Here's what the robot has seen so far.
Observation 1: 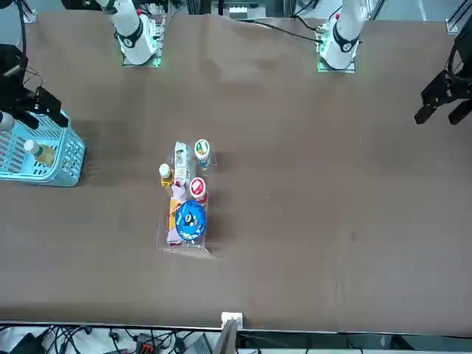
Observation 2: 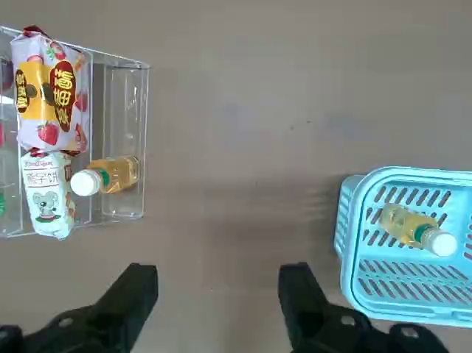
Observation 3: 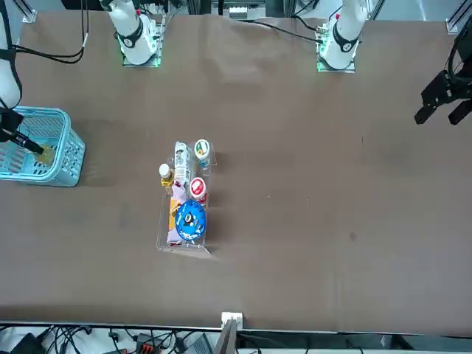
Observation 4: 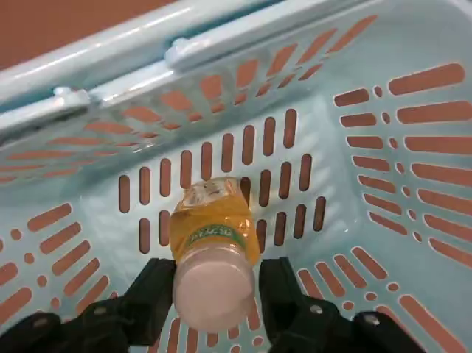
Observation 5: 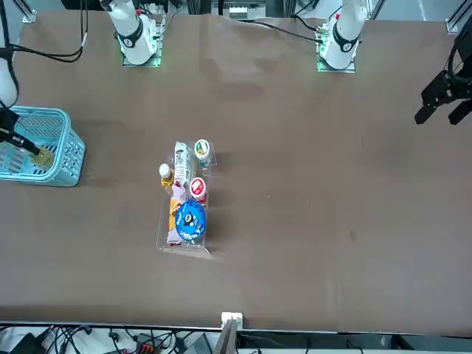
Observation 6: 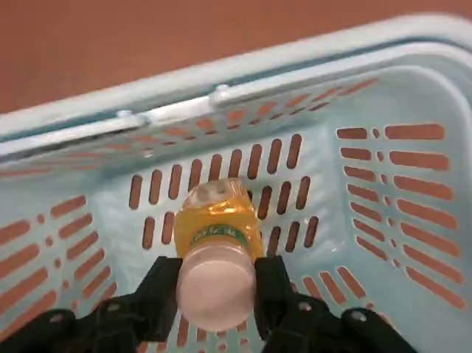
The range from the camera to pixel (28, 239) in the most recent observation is 0.20 meters.
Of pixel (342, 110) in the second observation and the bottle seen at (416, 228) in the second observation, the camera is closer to the bottle seen at (416, 228) in the second observation.
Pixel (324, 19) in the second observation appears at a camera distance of 0.54 meters.
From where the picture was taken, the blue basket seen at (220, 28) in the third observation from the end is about 0.10 meters away.
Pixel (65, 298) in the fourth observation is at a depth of 0.22 meters.
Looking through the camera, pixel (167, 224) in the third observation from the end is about 0.29 meters away.
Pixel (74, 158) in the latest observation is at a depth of 0.18 meters.
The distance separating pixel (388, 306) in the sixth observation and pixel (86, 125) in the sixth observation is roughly 0.26 meters.
